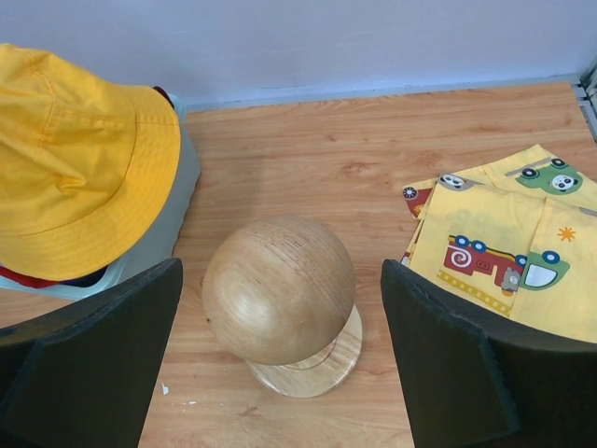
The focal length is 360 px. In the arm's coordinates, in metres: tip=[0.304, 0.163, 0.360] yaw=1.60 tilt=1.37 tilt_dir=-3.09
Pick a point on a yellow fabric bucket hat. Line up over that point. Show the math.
Yellow fabric bucket hat: pixel (90, 145)
Spot straight below the gripper: (312, 332)
Offset right in the image ≈ -0.216 m
Offset up in the image ≈ 0.184 m
Image right, in the arm's axes = (cos(yaw), sin(yaw)) = (cos(1.60), sin(1.60)) = (-0.029, 1.000)
Image up, in the arm's axes = (-sin(yaw), cos(yaw)) = (-1.000, -0.029)
Move = offset right × image right + offset up × image up = -0.216 × (-0.029, 1.000) + 0.184 × (-1.000, -0.029) = (-0.178, -0.221) m
Goal = tip + move = (0.304, 0.163) + (-0.178, -0.221) = (0.126, -0.058) m
Length of the move = √((-0.178)² + (-0.221)²) = 0.284 m
Lined up to begin with (within 0.02 m)? 0.284 ≥ 0.02, so no
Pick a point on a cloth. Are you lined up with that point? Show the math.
Cloth: pixel (505, 238)
Spot straight below the gripper: (312, 332)
Offset right in the image ≈ 0.241 m
Offset up in the image ≈ 0.157 m
Image right, in the arm's axes = (cos(yaw), sin(yaw)) = (cos(1.60), sin(1.60)) = (-0.029, 1.000)
Image up, in the arm's axes = (-sin(yaw), cos(yaw)) = (-1.000, -0.029)
Move = offset right × image right + offset up × image up = 0.241 × (-0.029, 1.000) + 0.157 × (-1.000, -0.029) = (-0.164, 0.236) m
Goal = tip + move = (0.304, 0.163) + (-0.164, 0.236) = (0.140, 0.399) m
Length of the move = √((-0.164)² + 0.236²) = 0.287 m
Lined up (within 0.02 m)? 0.287 ≥ 0.02, so no
